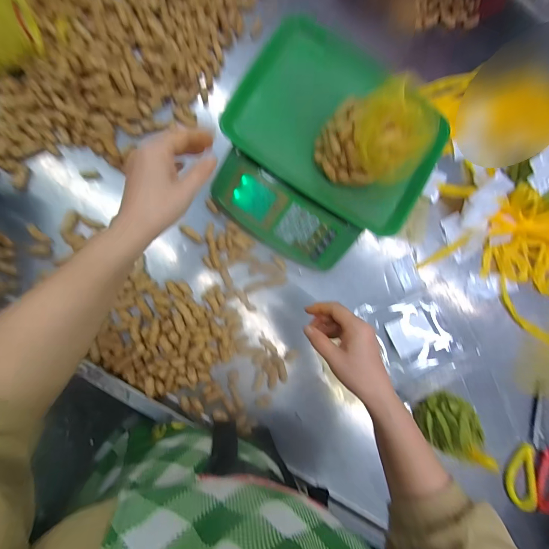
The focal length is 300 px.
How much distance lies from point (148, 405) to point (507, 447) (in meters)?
0.614

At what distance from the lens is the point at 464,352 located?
1.687 feet

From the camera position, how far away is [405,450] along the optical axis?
0.305 m

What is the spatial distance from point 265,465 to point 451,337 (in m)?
0.377

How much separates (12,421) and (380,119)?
16.33 inches

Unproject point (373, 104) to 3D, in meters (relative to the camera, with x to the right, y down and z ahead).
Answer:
(0.101, -0.175, 0.308)

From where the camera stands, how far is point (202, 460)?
0.338 metres

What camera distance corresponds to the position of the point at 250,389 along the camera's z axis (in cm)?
48.1

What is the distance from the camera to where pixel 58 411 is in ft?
3.491

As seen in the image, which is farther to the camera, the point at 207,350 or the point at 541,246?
the point at 541,246

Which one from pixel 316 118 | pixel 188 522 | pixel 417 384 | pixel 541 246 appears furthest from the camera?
pixel 541 246

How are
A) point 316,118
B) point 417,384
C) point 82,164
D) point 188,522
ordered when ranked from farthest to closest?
1. point 417,384
2. point 82,164
3. point 316,118
4. point 188,522

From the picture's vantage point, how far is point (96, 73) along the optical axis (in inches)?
17.28

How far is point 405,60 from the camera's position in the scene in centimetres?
61.1

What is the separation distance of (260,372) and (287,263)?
0.185 metres

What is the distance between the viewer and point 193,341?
449 mm

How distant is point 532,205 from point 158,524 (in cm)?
67.4

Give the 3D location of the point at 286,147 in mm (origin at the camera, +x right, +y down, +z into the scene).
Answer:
(16, -178, 418)

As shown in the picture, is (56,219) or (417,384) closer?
(56,219)

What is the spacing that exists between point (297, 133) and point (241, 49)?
24.1 centimetres

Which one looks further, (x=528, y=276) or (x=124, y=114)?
(x=528, y=276)

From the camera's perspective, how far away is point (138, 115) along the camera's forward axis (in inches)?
18.65

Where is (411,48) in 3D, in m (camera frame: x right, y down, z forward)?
(0.275, -0.453, 0.598)
